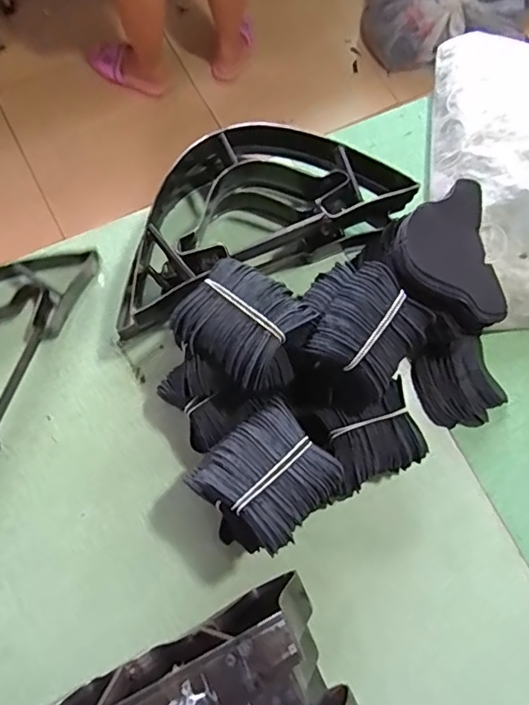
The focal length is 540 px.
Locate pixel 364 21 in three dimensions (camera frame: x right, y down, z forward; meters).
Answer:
(0.287, -0.948, 1.546)

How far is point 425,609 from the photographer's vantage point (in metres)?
0.475

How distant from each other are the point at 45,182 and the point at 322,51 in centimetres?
86.5

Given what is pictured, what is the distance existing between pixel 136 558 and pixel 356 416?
0.745ft

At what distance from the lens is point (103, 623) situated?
45.3 cm

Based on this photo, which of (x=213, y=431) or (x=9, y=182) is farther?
(x=9, y=182)

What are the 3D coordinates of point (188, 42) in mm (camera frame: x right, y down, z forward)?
(-225, -925, 1606)

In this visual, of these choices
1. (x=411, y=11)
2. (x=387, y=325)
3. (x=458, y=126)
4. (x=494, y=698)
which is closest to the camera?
(x=387, y=325)

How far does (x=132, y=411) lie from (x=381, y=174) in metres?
0.317

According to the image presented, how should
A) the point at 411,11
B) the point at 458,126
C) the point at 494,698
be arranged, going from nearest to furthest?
the point at 494,698, the point at 458,126, the point at 411,11

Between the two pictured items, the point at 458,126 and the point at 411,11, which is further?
the point at 411,11

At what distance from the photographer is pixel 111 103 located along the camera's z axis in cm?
144.6

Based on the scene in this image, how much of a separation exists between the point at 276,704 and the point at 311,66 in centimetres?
157.3

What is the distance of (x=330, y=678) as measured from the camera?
0.450 metres

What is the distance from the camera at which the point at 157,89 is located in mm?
1426

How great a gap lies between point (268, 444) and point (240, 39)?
1.302 meters

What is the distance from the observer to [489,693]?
457 mm

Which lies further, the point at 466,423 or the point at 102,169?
the point at 102,169

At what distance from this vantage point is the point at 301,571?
1.544 feet

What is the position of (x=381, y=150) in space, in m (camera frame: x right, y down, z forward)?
(0.132, -0.228, 0.608)

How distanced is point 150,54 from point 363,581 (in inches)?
53.95

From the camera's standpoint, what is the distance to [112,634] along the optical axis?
0.451m

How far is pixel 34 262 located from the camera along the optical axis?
0.510 meters
